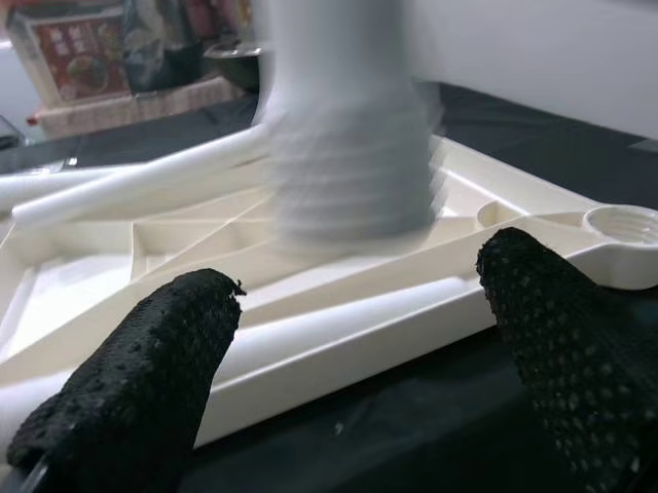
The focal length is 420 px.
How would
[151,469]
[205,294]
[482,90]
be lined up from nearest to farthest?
[151,469] → [205,294] → [482,90]

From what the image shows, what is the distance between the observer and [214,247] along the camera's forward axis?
31.1cm

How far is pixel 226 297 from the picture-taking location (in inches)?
3.73

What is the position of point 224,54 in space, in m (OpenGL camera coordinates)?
(-0.214, 0.379, -0.829)

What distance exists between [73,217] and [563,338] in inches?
15.54

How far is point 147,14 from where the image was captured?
0.964 metres

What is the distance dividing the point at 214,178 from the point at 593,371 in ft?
1.246

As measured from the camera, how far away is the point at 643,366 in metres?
0.058

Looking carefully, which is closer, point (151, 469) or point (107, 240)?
point (151, 469)

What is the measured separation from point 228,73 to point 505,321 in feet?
2.893

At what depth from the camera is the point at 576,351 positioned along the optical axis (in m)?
0.067

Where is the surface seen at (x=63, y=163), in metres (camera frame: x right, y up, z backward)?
(-0.381, 0.115, -0.588)

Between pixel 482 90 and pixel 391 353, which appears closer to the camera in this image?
pixel 391 353

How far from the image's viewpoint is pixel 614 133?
18.72 inches

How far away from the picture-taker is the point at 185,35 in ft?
3.431

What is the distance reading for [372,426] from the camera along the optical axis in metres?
0.198

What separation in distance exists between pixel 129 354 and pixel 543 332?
0.230 ft

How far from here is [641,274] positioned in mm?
232

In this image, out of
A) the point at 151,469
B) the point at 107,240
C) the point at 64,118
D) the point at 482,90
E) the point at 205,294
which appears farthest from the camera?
the point at 64,118

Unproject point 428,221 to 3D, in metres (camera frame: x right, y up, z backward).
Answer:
(0.031, 0.008, -0.136)

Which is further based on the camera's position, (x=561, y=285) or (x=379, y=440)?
(x=379, y=440)

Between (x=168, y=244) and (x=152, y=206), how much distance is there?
0.061 m
